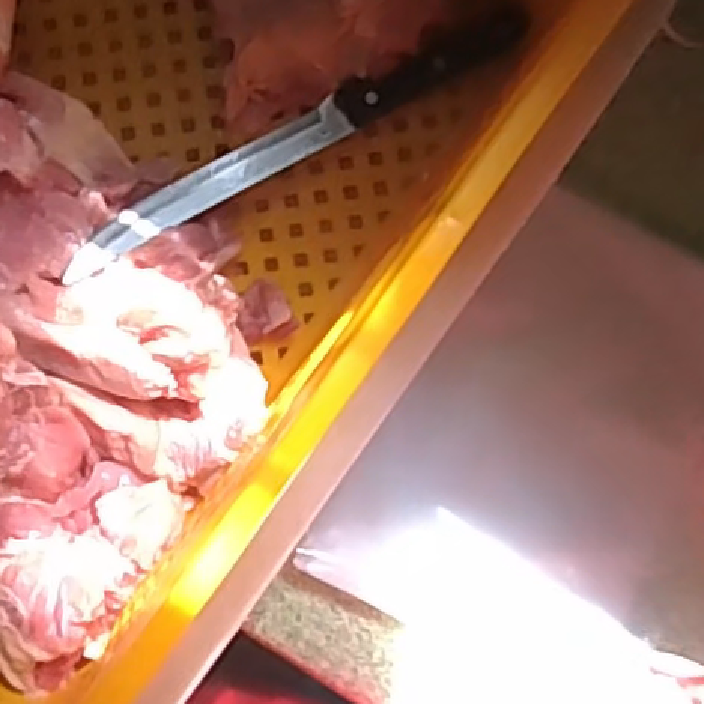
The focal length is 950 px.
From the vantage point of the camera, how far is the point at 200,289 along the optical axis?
0.498 meters

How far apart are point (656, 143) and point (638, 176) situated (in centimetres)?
2.5

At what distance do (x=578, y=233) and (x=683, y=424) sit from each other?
135mm

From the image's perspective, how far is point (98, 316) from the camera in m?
0.481

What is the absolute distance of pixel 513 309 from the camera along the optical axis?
0.624m

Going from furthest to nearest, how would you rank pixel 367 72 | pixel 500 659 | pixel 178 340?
1. pixel 500 659
2. pixel 367 72
3. pixel 178 340

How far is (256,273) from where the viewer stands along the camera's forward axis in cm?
54.3

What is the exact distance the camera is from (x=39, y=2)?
0.538m

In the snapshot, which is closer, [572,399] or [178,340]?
[178,340]

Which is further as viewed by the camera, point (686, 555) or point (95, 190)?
point (686, 555)

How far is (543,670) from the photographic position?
58.5cm

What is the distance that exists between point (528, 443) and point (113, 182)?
0.312 m

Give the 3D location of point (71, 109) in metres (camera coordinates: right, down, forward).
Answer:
(-0.147, -0.127, 0.492)

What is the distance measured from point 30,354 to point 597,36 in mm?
309

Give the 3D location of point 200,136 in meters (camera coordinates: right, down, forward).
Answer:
(-0.087, -0.124, 0.544)

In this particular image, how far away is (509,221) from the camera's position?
0.531 m

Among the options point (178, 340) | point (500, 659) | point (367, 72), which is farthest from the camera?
point (500, 659)

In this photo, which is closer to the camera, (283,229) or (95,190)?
(95,190)

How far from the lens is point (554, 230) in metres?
0.615

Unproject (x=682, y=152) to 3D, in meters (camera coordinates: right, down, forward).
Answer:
(0.207, -0.125, 0.617)

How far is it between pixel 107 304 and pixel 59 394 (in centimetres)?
5.3

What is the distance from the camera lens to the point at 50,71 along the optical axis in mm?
535

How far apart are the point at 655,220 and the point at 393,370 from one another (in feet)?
0.678
